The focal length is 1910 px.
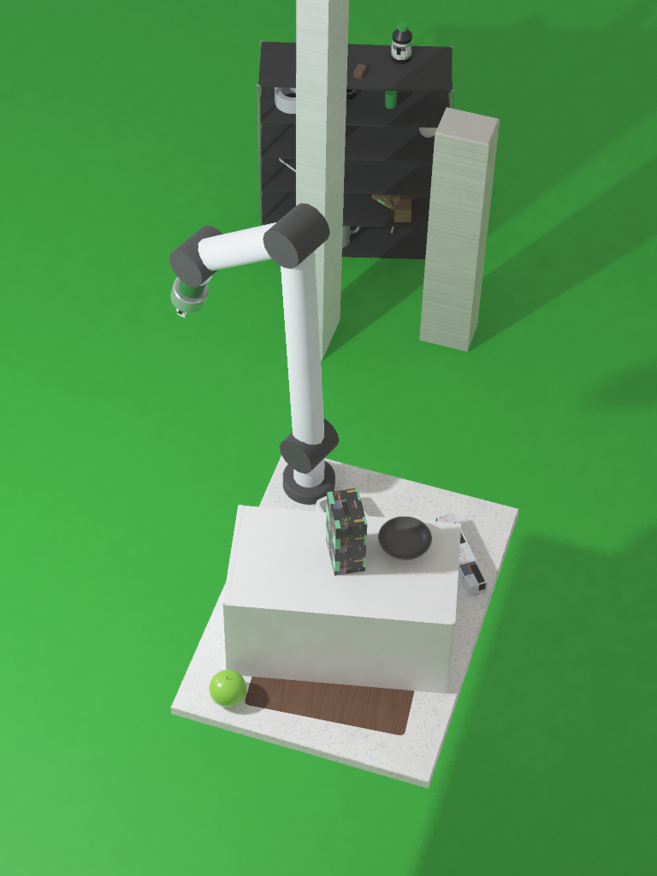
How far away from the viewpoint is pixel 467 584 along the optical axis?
428.2cm

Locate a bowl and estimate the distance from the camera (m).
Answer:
(405, 537), 4.070 m

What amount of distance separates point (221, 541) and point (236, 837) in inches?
35.92

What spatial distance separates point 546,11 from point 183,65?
51.77 inches

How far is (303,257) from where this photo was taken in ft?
12.712

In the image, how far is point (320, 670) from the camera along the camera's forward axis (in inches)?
161.95

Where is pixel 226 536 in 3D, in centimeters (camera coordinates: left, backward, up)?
(28.4, -531.0, -27.4)

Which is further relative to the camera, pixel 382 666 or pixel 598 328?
pixel 598 328

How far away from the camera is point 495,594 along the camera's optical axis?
17.054ft

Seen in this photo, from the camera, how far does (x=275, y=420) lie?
558.3 cm

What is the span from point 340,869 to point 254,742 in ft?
1.363

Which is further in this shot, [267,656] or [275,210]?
[275,210]

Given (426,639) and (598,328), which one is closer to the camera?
(426,639)

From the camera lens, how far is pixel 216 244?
405.1cm

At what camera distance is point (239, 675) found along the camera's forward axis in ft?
13.401

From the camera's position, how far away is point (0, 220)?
20.008 ft

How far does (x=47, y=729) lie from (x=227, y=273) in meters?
1.692

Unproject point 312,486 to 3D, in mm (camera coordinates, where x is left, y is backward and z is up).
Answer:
(37, -4448, -112)
